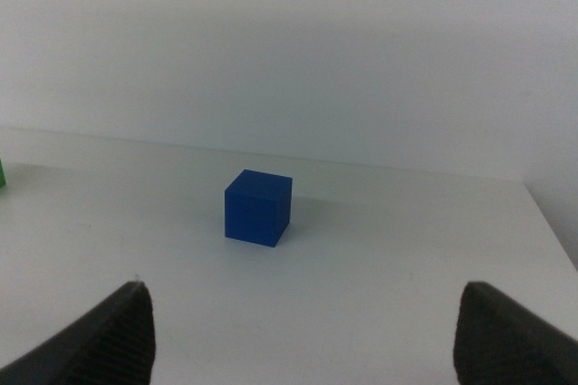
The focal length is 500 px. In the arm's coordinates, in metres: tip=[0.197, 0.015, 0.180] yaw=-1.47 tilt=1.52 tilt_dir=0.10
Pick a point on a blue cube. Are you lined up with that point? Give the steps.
Blue cube: at (257, 207)
Where the gripper would land if it went straight down: below the picture
Gap right in the picture ≈ -0.021 m
Gap up in the picture ≈ 0.308 m
Picture right, in the arm's axes = (cos(yaw), sin(yaw)) = (cos(-1.47), sin(-1.47)) = (0.101, -0.995)
Picture up, in the arm's axes = (-sin(yaw), cos(yaw)) = (0.995, 0.101)
Move = gap right × picture right + gap up × picture up = -0.021 × (0.101, -0.995) + 0.308 × (0.995, 0.101) = (0.304, 0.052) m
Target = tip + move = (0.197, 0.015) + (0.304, 0.052) = (0.501, 0.067) m
Distance to move = √(0.304² + 0.052²) = 0.308 m
Lined up (within 0.02 m)? 0.308 ≥ 0.02, so no
